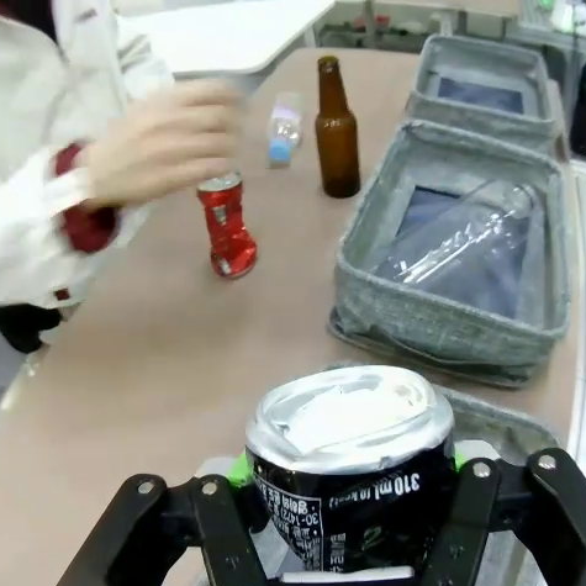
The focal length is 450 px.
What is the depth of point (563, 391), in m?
0.38
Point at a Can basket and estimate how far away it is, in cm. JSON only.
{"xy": [386, 317], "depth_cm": 38.5}
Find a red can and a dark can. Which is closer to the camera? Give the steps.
Red can: pixel (233, 247), depth ≈ 51.8 cm
Dark can: pixel (352, 447), depth ≈ 9.8 cm
Comparison: 9.8 < 51.8
Answer: dark can
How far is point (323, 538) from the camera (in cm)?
9.6
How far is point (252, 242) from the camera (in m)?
0.54
